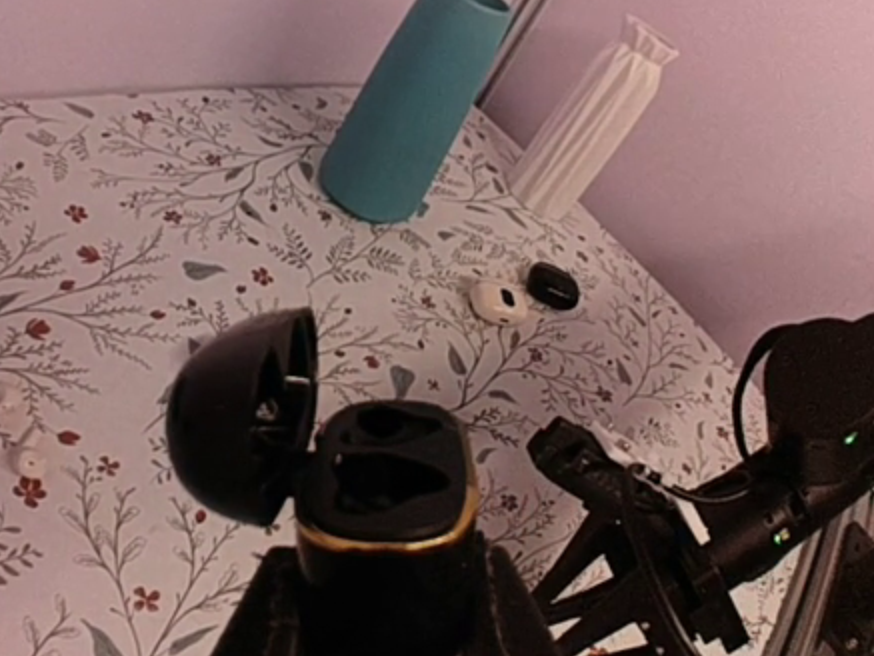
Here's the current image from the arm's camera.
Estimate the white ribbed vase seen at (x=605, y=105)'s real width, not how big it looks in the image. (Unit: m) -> 0.075 metres
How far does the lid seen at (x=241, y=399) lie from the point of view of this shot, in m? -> 0.074 metres
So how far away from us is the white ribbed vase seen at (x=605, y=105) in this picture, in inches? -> 26.6 inches
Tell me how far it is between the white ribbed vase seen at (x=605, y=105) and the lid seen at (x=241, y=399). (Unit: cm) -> 66.7 centimetres
